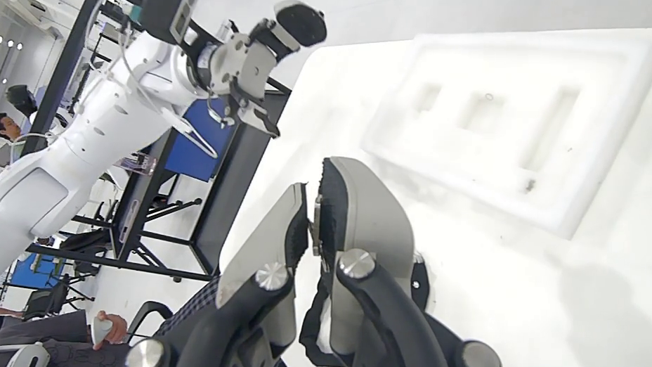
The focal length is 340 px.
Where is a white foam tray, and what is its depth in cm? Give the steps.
Location: (520, 123)
Edge pixels: (470, 196), (540, 33)
Span in the image = √((540 − 470)² + (196 − 33)²) = 177 px
Physical span ≈ 21.2 cm
Distance = focal length × physical span / span in the image = 340 × 21.2 / 177 = 40.7 cm
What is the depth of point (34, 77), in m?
5.19
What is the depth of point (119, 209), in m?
1.35
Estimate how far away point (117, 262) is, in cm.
109.3
